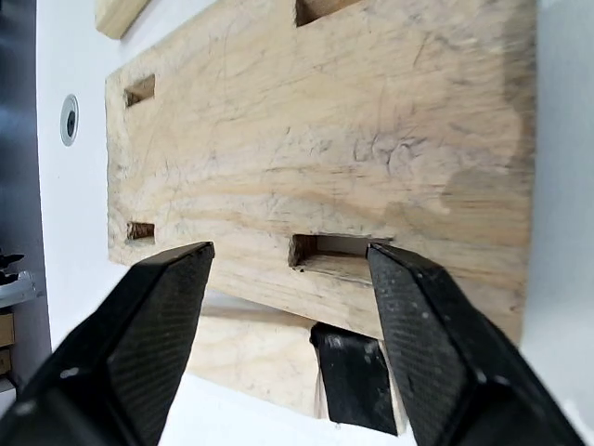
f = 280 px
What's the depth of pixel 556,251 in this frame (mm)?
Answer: I'd estimate 89mm.
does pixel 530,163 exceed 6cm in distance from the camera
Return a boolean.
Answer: True
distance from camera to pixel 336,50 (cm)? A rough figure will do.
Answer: Somewhere near 10cm.
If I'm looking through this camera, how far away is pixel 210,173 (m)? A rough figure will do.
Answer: The camera is 0.15m from pixel 210,173.
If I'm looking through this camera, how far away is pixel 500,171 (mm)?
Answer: 80mm, roughly.
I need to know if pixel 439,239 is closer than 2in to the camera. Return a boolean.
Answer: False
